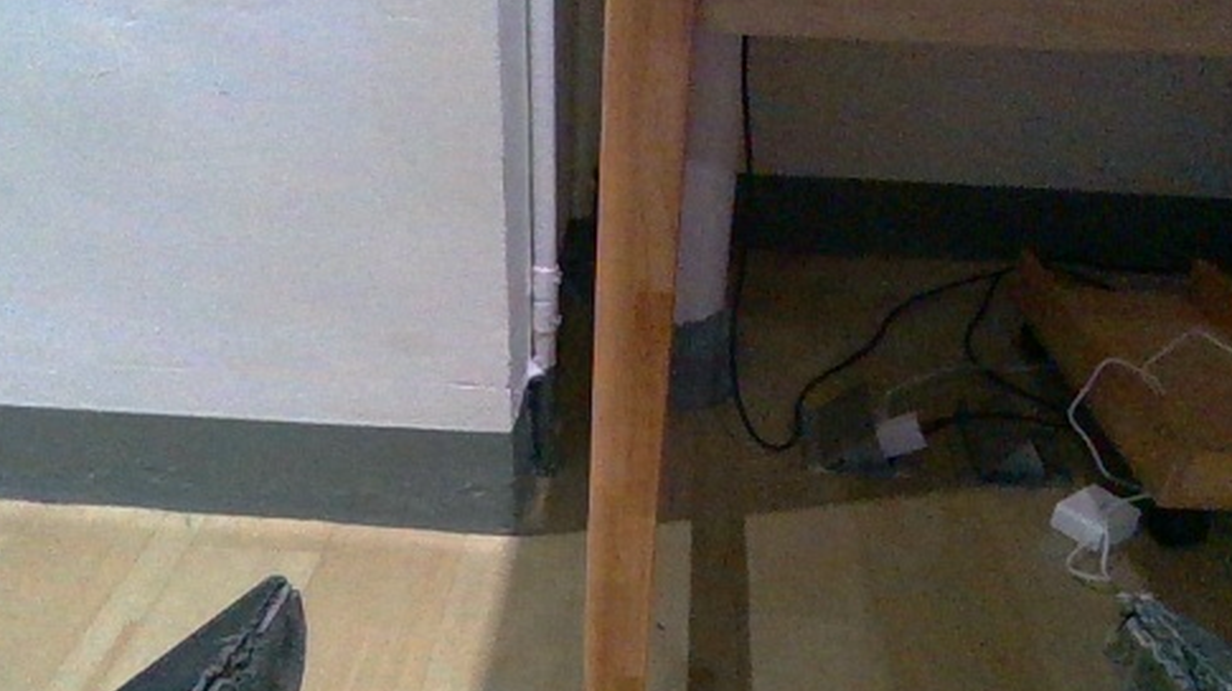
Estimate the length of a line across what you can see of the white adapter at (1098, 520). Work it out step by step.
Actual span ~ 6.8 cm
Endpoints: (1061, 500), (1128, 536)
Span in pixels = sqrt((1128 - 1061)**2 + (536 - 500)**2) = 76 px
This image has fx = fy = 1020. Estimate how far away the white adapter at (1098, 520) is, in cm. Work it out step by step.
Distance from the camera = focal length * actual span / span in pixels = 1020 * 6.8 / 76 = 91.3 cm
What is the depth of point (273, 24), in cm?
68.4
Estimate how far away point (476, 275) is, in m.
0.783
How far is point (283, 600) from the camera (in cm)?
9.7
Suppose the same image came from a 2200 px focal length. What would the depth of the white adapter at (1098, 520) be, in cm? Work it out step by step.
Distance from the camera = focal length * actual span / span in pixels = 2200 * 6.8 / 76 = 196.8 cm
